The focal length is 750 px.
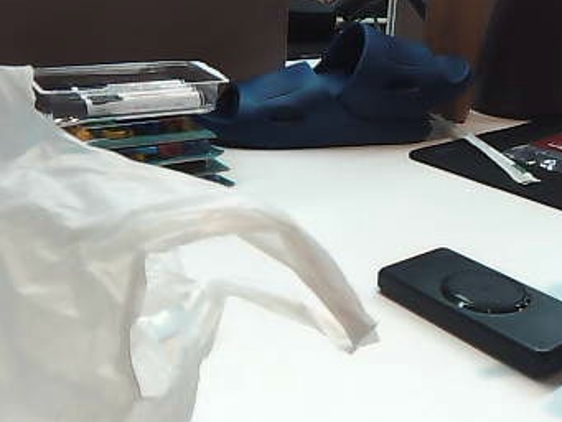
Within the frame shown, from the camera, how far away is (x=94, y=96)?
27.34 inches

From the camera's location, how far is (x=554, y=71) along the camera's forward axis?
37.36 inches

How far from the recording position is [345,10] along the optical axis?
1.544 metres

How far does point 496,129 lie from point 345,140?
0.198 m

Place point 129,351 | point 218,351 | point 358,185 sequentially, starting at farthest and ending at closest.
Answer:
point 358,185, point 218,351, point 129,351

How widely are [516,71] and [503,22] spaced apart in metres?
0.063

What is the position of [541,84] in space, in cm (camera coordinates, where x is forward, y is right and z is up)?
(95.3, 33.0, 16.0)

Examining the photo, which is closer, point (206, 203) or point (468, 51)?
point (206, 203)

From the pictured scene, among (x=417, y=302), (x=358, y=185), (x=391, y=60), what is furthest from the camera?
(x=391, y=60)

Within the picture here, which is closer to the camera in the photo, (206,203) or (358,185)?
(206,203)

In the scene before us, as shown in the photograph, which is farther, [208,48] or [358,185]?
[208,48]

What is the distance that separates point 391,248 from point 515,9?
50.2cm

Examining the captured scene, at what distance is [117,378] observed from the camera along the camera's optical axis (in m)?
0.237

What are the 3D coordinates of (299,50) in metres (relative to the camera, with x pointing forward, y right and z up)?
(1.331, 0.033, 0.276)

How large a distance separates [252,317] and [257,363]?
55mm

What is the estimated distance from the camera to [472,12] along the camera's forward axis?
902 millimetres

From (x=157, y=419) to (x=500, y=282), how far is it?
0.276 metres

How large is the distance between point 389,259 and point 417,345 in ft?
0.404

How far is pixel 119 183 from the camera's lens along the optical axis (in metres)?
0.258

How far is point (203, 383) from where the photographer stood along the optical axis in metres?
0.407

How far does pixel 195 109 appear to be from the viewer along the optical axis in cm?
72.1

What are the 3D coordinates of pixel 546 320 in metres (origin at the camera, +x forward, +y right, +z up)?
(0.440, 0.161, -0.066)

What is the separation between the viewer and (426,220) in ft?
2.079
